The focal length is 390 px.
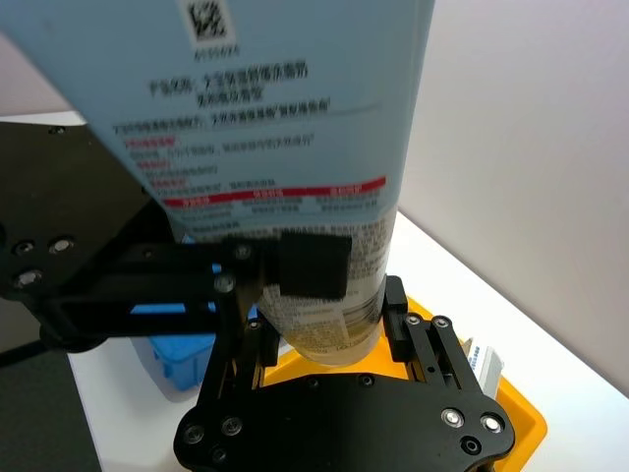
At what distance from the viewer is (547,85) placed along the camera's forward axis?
41.1 centimetres

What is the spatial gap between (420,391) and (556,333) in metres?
0.483

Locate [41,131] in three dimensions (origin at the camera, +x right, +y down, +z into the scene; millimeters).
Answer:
(-86, -33, 119)

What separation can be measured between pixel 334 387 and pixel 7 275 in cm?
8.7

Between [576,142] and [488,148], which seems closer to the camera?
[576,142]

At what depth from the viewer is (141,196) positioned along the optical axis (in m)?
0.097

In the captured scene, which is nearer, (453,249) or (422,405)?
(422,405)

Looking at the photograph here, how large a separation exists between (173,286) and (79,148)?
2.35 inches

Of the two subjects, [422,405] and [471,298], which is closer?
[422,405]

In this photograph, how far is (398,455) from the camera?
0.095m

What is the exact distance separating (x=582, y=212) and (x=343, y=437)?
0.443 metres

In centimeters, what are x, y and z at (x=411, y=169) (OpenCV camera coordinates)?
(14.8, -10.3, 60.2)

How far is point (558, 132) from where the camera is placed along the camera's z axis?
41.8 cm

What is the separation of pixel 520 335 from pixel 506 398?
0.542 feet

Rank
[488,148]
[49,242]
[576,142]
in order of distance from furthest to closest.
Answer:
[488,148] > [576,142] > [49,242]

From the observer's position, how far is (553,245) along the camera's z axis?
1.519ft

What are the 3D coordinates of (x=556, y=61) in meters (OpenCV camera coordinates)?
(0.250, -0.181, 0.397)

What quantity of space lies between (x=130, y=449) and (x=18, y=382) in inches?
36.97

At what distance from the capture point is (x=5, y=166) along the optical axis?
0.105 m

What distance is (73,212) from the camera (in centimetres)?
9.2

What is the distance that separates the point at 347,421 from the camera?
0.104 m

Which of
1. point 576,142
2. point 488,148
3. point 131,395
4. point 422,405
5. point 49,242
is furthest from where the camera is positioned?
point 488,148

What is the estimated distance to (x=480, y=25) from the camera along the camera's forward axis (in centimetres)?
44.6
